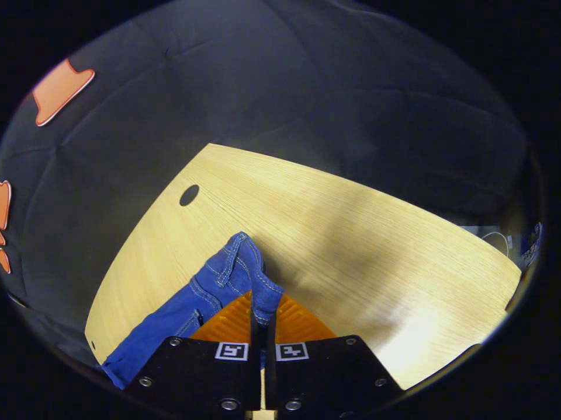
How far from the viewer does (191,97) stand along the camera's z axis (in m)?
0.310

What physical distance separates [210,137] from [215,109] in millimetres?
85

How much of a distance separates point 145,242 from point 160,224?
2.52 inches

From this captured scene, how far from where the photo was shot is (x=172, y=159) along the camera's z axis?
0.368 m

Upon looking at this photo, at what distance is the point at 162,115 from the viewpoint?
289mm

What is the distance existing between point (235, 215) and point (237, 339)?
199 millimetres

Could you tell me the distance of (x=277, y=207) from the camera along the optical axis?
0.771ft

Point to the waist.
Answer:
(242, 262)

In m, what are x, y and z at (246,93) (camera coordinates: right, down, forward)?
(-0.076, -0.338, 0.381)

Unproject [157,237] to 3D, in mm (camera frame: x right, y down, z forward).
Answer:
(-240, 61, 306)

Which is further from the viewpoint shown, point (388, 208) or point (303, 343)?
point (388, 208)

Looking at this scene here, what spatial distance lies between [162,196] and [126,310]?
1.059 ft

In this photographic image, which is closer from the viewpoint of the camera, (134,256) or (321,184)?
(321,184)

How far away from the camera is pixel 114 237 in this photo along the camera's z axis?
32.6 centimetres

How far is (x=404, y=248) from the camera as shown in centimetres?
14.8

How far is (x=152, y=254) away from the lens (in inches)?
11.30

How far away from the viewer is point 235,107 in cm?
39.6

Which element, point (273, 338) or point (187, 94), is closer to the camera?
point (273, 338)
